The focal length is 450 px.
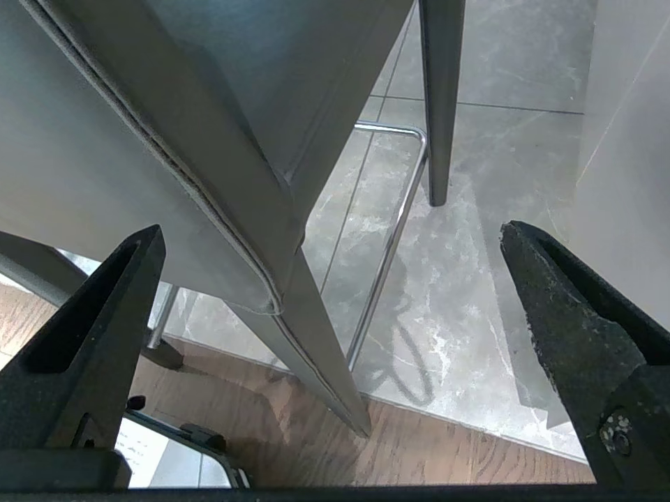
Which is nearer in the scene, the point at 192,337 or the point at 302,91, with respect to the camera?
the point at 302,91

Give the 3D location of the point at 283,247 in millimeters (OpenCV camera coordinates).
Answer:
(-24, -1, 200)

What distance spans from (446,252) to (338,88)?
0.568 m

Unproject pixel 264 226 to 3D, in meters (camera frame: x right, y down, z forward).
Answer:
(-0.029, -0.010, 0.182)

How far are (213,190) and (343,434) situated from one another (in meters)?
0.603

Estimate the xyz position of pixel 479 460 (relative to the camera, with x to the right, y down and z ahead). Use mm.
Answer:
(197, 290, 631)

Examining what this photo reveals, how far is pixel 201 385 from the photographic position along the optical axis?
73.6cm

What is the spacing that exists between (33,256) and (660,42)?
0.646m

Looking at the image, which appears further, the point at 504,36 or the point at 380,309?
the point at 504,36

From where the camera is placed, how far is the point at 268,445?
67.9 centimetres

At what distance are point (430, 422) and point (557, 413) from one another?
17.2cm

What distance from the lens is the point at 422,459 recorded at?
642mm

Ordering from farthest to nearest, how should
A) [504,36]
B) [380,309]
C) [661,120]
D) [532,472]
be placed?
1. [504,36]
2. [380,309]
3. [532,472]
4. [661,120]

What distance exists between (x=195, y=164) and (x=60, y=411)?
9.0cm

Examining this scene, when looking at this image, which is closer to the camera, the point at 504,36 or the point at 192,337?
the point at 192,337

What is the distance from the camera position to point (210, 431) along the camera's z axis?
26.75 inches

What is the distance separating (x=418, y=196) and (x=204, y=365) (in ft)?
1.585

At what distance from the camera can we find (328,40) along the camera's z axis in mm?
245

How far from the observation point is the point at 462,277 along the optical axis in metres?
0.751

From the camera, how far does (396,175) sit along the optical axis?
85.6 centimetres

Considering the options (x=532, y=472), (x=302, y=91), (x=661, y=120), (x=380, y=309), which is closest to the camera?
(x=302, y=91)

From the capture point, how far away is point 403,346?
716 mm

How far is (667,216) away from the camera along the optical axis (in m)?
0.331
